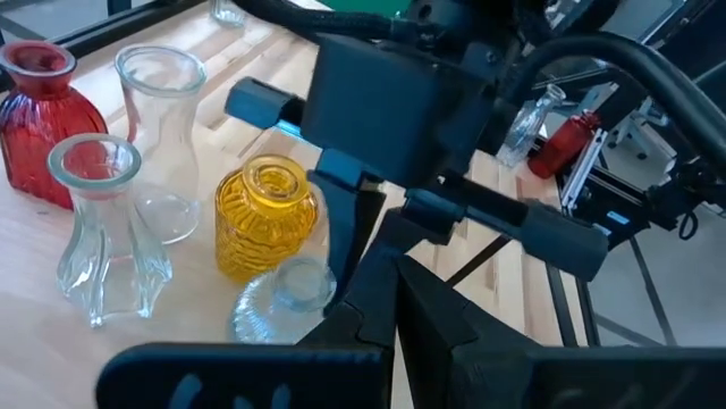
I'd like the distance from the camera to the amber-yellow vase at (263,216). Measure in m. 0.241 metres
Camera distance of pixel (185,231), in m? 0.308 metres
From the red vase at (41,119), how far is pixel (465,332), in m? 0.300 metres
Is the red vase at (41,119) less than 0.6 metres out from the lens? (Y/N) Y
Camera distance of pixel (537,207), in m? 0.149 metres
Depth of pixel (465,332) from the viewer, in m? 0.062 metres
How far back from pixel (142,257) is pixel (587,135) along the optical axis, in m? 0.364 metres
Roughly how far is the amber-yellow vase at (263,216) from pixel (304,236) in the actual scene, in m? 0.035 metres
